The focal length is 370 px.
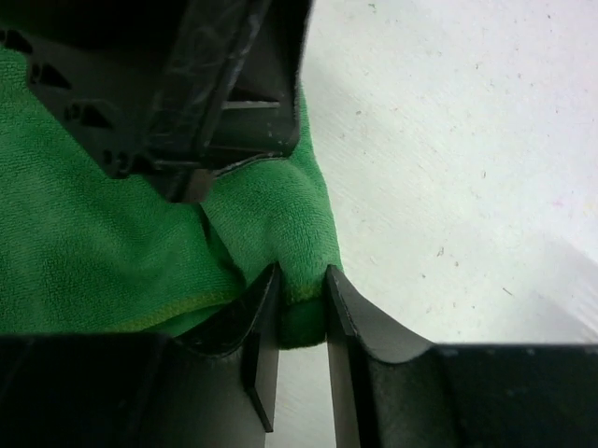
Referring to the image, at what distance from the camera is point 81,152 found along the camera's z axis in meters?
0.150

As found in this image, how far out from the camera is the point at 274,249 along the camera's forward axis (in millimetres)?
145

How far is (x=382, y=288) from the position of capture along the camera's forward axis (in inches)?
8.58

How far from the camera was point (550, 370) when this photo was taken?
0.032 meters

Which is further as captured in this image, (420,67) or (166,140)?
(420,67)

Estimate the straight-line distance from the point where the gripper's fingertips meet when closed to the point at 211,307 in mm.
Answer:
43

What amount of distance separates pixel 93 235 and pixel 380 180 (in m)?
0.153

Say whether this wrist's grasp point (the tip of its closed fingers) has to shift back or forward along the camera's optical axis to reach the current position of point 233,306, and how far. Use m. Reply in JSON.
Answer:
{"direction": "back", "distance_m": 0.051}

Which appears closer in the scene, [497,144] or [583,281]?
[497,144]

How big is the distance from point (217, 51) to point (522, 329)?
0.896 feet

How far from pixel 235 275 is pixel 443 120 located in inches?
6.75

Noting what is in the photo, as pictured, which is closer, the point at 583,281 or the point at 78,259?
the point at 78,259

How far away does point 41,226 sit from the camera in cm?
14.5

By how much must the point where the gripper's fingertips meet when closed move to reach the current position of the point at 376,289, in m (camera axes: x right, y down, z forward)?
(0.042, 0.017, 0.067)

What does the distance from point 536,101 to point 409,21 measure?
119mm

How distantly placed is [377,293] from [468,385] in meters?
0.189

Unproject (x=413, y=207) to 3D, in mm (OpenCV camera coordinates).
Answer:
(66, -14, 229)

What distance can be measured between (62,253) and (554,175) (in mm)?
318

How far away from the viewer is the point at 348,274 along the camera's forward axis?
21.1 centimetres

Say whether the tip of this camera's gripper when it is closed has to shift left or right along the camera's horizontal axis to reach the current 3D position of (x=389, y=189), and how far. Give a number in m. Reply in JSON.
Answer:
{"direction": "right", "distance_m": 0.051}

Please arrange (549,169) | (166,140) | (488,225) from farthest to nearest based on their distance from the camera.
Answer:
(549,169), (488,225), (166,140)

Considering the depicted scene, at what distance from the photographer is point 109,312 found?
153mm

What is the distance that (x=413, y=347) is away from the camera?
7.2cm

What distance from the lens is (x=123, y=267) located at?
0.155 metres

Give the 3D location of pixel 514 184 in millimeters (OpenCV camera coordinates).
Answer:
(148, -33, 260)

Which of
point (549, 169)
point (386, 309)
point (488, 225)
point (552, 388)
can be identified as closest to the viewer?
point (552, 388)

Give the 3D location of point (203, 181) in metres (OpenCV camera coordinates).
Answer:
(-0.023, -0.011, 0.080)
